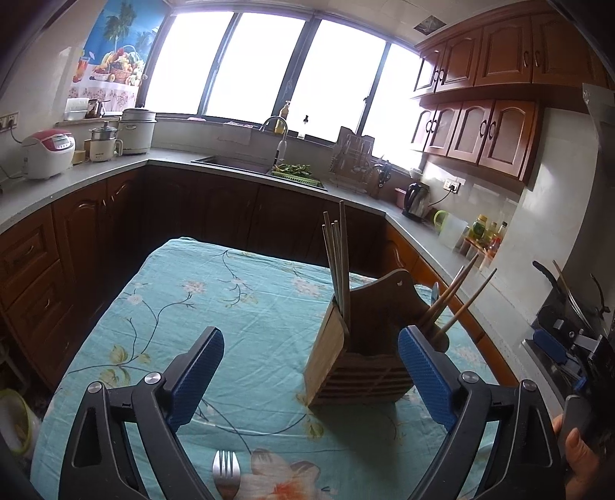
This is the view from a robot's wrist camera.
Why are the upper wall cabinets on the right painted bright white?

They aren't white; they're reddish-brown wood.

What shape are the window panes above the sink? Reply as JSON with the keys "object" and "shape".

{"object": "window panes", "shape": "rectangular"}

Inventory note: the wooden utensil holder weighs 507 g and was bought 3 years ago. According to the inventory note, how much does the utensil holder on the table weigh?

507 g

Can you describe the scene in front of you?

You are in a kitchen with dark reddish-brown wooden cabinets and a counter running around the walls beneath bright windows. In front of you is a table covered with a flowered light blue cloth, holding a wooden holder with chopsticks and other utensils, and a fork near the bottom of the view. A rice cooker, a kettle and several bottles stand on the counters.

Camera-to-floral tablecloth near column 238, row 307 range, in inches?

Approx. 15.0 in

